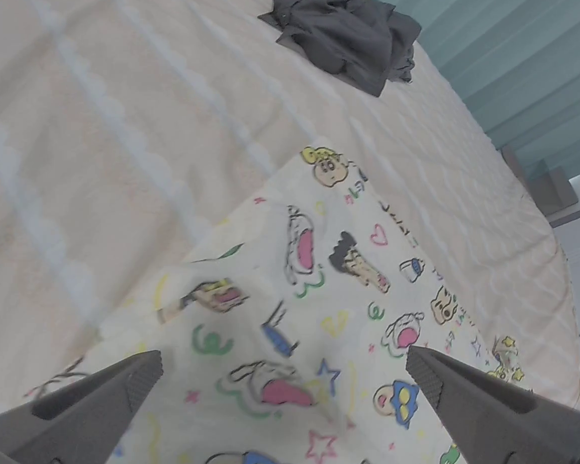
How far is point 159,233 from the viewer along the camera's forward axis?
140 millimetres

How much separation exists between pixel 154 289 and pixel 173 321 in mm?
20

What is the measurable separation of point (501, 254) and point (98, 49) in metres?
0.69

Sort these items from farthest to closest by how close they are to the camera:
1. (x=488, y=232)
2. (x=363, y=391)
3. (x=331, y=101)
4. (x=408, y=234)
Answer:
(x=488, y=232) > (x=331, y=101) > (x=408, y=234) > (x=363, y=391)

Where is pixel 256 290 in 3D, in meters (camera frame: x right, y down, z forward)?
(-0.019, 0.032, 0.142)

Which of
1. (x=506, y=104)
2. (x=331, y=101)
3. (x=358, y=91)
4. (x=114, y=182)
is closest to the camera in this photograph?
(x=114, y=182)

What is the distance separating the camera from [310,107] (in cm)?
25.8

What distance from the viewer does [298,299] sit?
16.4 centimetres

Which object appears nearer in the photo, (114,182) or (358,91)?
(114,182)

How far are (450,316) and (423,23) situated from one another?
139.8cm

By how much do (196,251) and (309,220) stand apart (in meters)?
0.08

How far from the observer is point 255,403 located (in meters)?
0.13

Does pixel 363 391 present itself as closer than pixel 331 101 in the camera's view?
Yes

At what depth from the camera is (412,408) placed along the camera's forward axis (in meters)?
0.19

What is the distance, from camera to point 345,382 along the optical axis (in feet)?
0.56

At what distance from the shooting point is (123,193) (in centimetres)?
13.6

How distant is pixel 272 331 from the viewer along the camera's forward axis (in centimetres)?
14.9

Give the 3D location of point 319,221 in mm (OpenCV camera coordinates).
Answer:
(23, -8, 201)

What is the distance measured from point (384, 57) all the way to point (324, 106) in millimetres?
170

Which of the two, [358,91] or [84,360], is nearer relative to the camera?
[84,360]

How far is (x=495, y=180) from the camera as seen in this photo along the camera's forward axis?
66.2 centimetres

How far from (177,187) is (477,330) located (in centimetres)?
36.0

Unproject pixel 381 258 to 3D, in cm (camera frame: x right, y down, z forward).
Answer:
(8.4, 2.4, 23.1)
